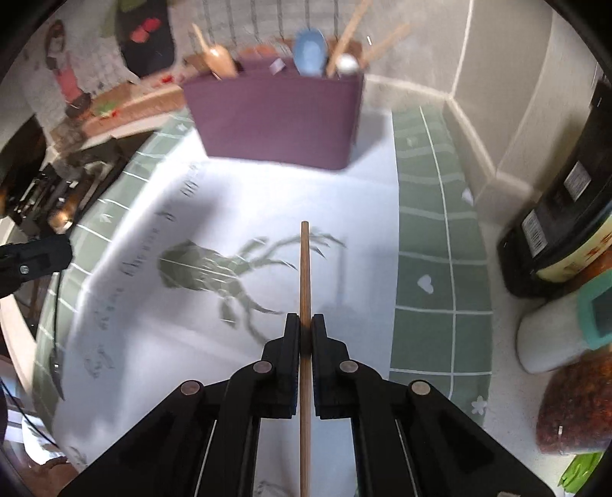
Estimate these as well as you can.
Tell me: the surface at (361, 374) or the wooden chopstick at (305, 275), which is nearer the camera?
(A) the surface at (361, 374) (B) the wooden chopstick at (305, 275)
A
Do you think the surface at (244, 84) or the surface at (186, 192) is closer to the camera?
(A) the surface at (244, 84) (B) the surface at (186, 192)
A
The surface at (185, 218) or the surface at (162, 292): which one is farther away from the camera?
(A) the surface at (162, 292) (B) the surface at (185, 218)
B
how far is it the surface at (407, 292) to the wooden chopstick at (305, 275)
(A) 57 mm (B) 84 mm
B
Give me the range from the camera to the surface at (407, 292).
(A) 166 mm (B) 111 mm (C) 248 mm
A
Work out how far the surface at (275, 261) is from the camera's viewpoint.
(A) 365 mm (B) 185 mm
B
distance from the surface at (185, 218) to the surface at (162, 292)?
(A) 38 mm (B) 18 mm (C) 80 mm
C
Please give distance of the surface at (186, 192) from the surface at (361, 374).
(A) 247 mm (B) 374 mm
A
